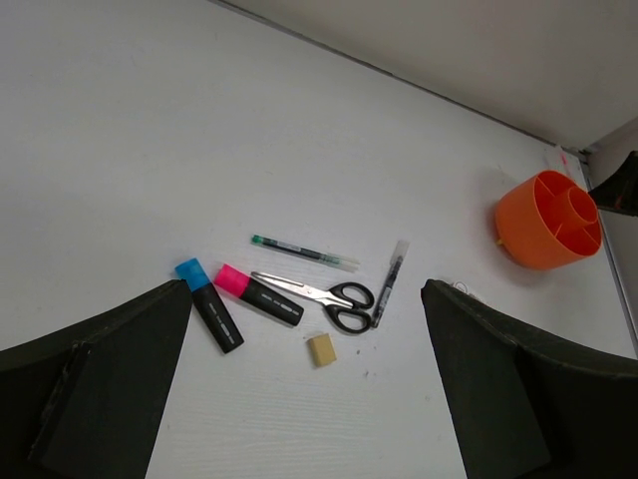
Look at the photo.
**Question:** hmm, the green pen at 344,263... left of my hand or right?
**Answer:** right

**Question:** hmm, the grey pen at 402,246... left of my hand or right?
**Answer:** right

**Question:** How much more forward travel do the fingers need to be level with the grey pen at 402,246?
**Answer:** 0.266 m

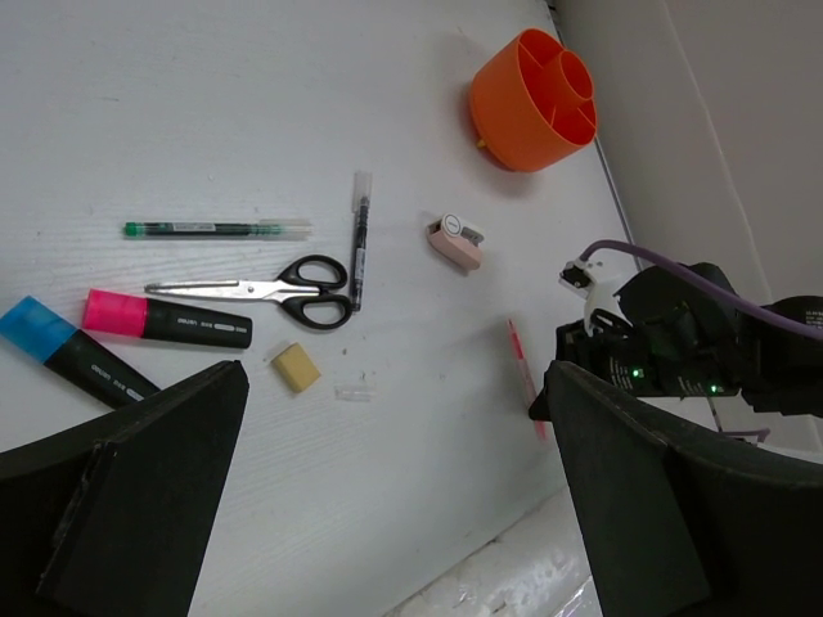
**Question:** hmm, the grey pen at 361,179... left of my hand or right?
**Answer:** left

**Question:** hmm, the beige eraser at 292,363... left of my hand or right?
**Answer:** left

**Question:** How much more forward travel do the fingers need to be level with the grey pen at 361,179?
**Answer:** 0.324 m

